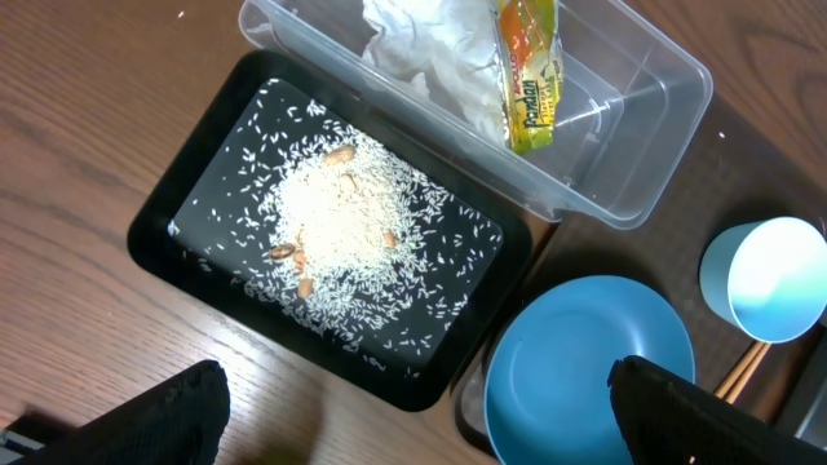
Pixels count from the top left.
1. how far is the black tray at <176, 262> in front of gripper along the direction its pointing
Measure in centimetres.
22.2
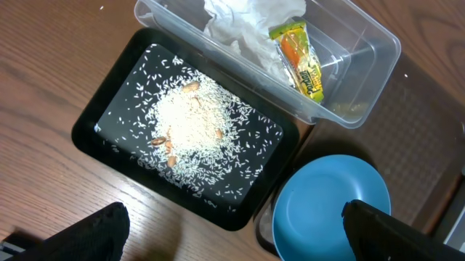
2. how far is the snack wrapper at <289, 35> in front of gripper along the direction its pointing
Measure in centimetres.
28.3
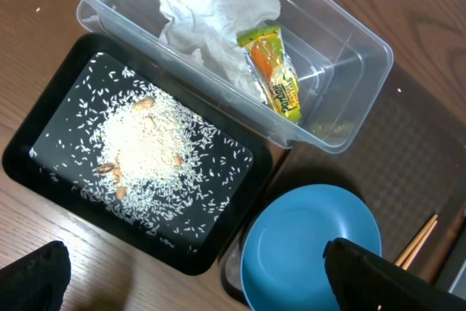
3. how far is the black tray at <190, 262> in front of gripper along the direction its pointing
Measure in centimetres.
20.5
